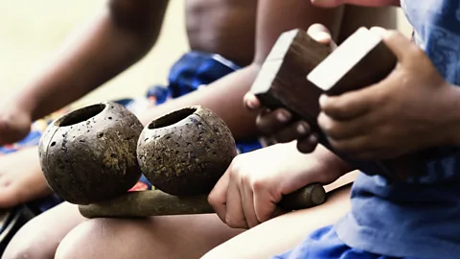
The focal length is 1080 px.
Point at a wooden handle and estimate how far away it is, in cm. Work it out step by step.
Location: (186, 204)
Edges: (79, 208), (324, 197)
Apparent span = sqrt((324 - 79)^2 + (208 - 197)^2) = 245 px
Real span: about 31.0 cm
Depth = focal length * real span / apparent span = 1080 * 31.0 / 245 = 136.7 cm
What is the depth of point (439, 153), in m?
1.134
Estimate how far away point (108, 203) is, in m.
1.394
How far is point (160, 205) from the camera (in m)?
1.364
